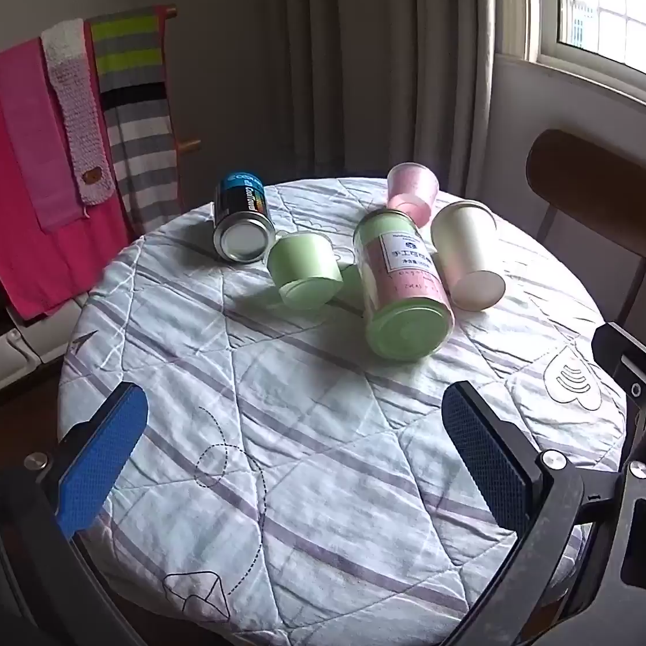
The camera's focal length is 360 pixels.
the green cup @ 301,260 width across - 6 cm
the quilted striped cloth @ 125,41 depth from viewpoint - 75 cm
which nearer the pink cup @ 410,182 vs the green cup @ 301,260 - The green cup
